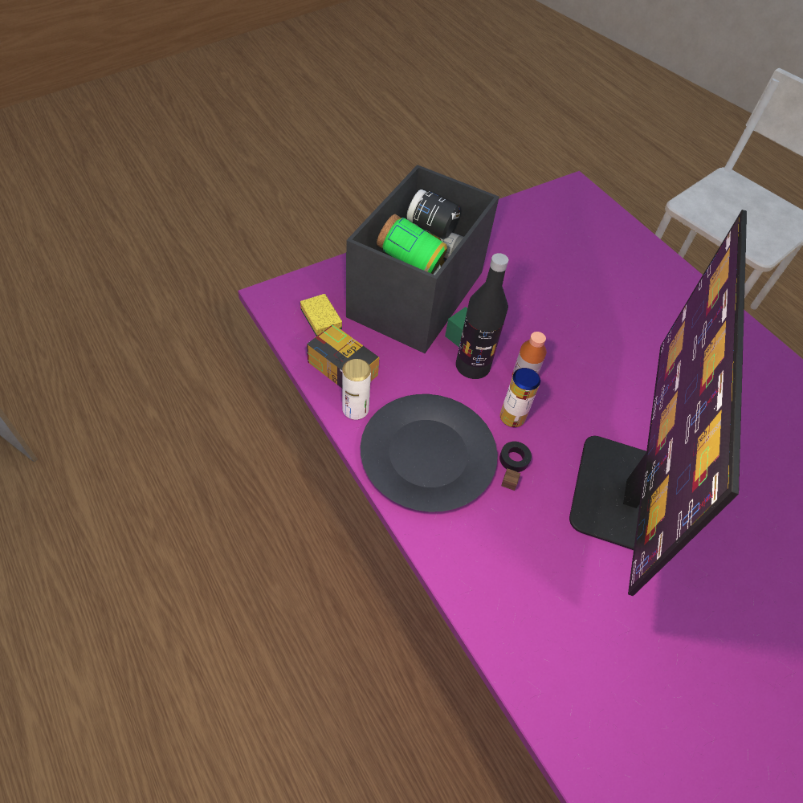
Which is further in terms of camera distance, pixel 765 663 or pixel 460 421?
pixel 460 421

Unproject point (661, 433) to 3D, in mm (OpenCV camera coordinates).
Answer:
(428, 52, 1082)

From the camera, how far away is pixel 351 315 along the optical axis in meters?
1.45

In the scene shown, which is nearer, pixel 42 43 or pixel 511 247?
pixel 511 247

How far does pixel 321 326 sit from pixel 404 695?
105.5 cm

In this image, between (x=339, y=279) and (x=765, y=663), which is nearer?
(x=765, y=663)

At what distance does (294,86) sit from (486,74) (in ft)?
3.63

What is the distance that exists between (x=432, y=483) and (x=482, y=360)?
28.3 cm

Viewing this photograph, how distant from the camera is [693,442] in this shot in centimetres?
90.3

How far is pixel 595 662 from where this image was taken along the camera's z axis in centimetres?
106.6

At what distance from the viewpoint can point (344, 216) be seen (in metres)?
2.96

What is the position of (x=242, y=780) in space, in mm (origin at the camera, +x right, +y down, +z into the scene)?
(-401, 954, 1652)

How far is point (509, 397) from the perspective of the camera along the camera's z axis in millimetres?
1264

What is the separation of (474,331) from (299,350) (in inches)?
14.97

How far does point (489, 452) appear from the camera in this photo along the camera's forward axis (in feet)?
4.17

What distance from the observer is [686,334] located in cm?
112.2

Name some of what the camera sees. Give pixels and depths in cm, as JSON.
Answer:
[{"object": "can", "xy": [356, 389], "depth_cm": 122.2}]

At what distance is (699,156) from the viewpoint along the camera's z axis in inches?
135.67
